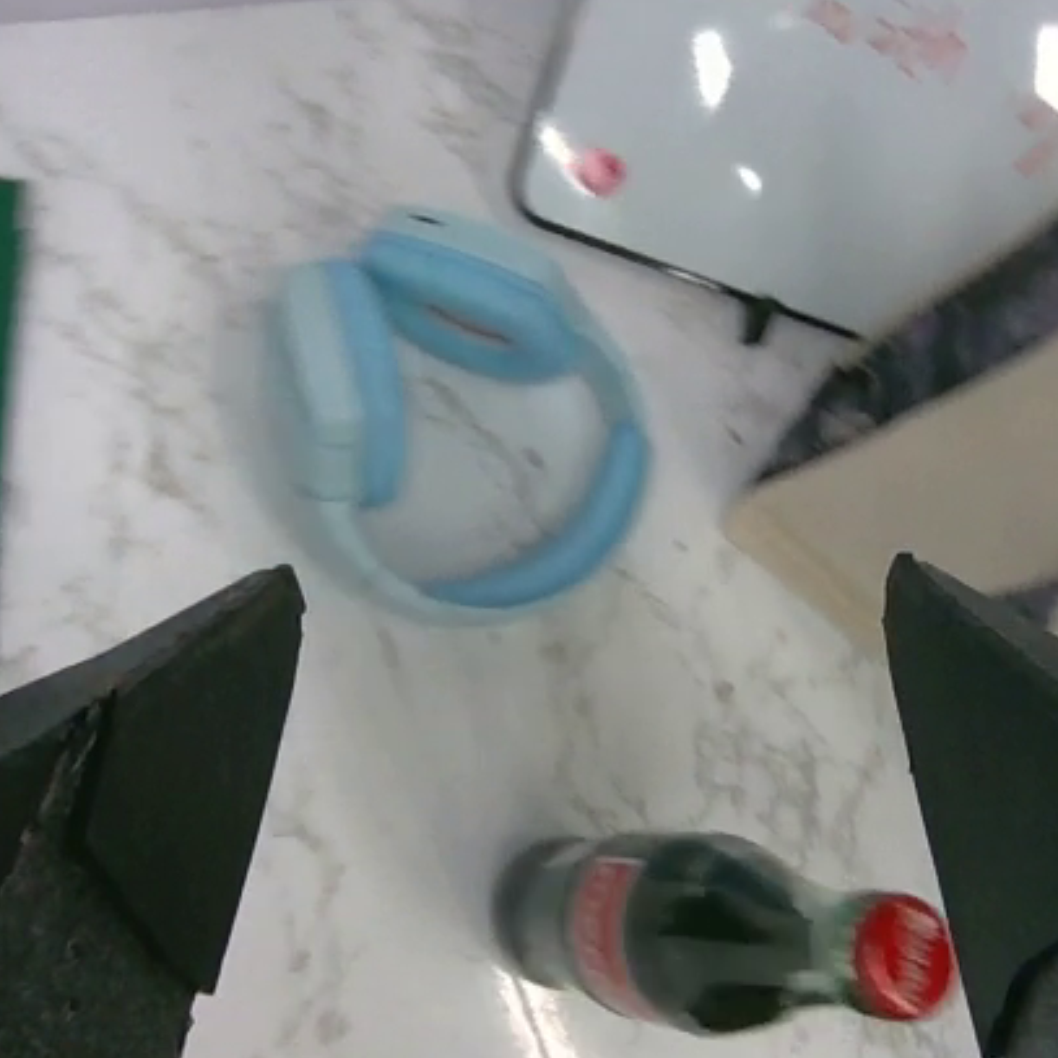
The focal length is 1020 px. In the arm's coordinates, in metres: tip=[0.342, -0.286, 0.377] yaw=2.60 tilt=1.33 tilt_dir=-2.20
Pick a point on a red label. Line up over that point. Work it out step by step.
Red label: at (612, 877)
Going straight down, the gripper lands at: (329, 820)
Offset right in the image ≈ 0.080 m
Offset up in the image ≈ -0.029 m
Image right, in the arm's axes = (cos(yaw), sin(yaw)) = (cos(2.60), sin(2.60)) = (-0.857, 0.516)
Image up, in the arm's axes = (-sin(yaw), cos(yaw)) = (-0.516, -0.857)
Move = offset right × image right + offset up × image up = 0.080 × (-0.857, 0.516) + (-0.029) × (-0.516, -0.857) = (-0.054, 0.066) m
New position = tip + move = (0.342, -0.286) + (-0.054, 0.066) = (0.288, -0.220) m
Length of the move = √((-0.054)² + 0.066²) = 0.085 m
Lined up before the move (within 0.02 m)? 0.085 ≥ 0.02, so no
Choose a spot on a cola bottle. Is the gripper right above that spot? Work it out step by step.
Cola bottle: at (684, 929)
Going straight down, the gripper lands at: (329, 820)
Offset right in the image ≈ 0.088 m
Offset up in the image ≈ -0.045 m
Image right, in the arm's axes = (cos(yaw), sin(yaw)) = (cos(2.60), sin(2.60)) = (-0.857, 0.516)
Image up, in the arm's axes = (-sin(yaw), cos(yaw)) = (-0.516, -0.857)
Move = offset right × image right + offset up × image up = 0.088 × (-0.857, 0.516) + (-0.045) × (-0.516, -0.857) = (-0.052, 0.084) m
New position = tip + move = (0.342, -0.286) + (-0.052, 0.084) = (0.290, -0.202) m
Length of the move = √((-0.052)² + 0.084²) = 0.099 m
Lined up (within 0.02 m)? 0.099 ≥ 0.02, so no
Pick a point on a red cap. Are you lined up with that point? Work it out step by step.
Red cap: at (900, 952)
Going straight down, the gripper lands at: (329, 820)
Offset right in the image ≈ 0.103 m
Offset up in the image ≈ -0.050 m
Image right, in the arm's axes = (cos(yaw), sin(yaw)) = (cos(2.60), sin(2.60)) = (-0.857, 0.516)
Image up, in the arm's axes = (-sin(yaw), cos(yaw)) = (-0.516, -0.857)
Move = offset right × image right + offset up × image up = 0.103 × (-0.857, 0.516) + (-0.050) × (-0.516, -0.857) = (-0.062, 0.096) m
New position = tip + move = (0.342, -0.286) + (-0.062, 0.096) = (0.280, -0.190) m
Length of the move = √((-0.062)² + 0.096²) = 0.114 m
Lined up (within 0.02 m)? 0.114 ≥ 0.02, so no
